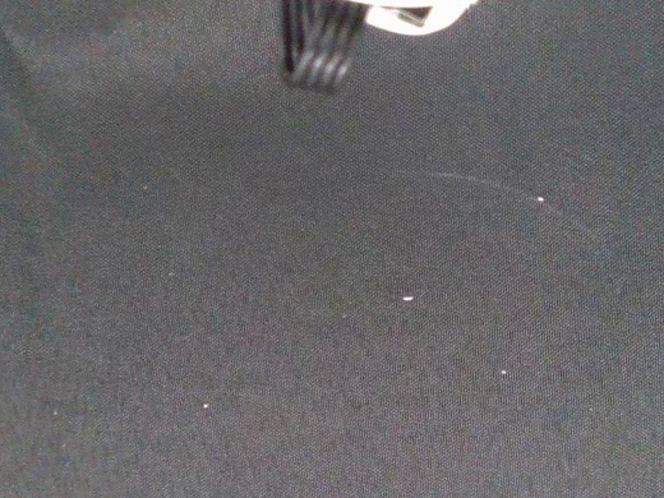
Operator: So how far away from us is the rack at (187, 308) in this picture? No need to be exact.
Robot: I don't see any rack in this image.
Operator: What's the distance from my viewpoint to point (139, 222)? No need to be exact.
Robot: I'd estimate 23cm.
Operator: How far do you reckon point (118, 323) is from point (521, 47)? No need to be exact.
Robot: Best guess: 14cm.
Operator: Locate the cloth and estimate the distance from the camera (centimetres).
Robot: (335, 337), 23cm
